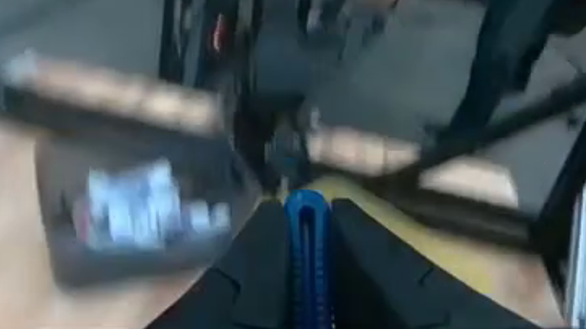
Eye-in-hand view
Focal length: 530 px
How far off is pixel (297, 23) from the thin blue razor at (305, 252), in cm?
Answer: I'd say 48.2 centimeters.
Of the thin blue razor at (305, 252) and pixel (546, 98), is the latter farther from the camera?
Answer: yes
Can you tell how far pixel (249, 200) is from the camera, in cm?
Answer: Roughly 54.0 centimeters.
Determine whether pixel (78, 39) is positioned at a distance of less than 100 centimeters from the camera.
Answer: no
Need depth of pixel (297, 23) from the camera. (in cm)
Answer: Approximately 55.1 centimeters.
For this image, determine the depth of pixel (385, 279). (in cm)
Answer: The camera is 7.2 centimeters from pixel (385, 279).
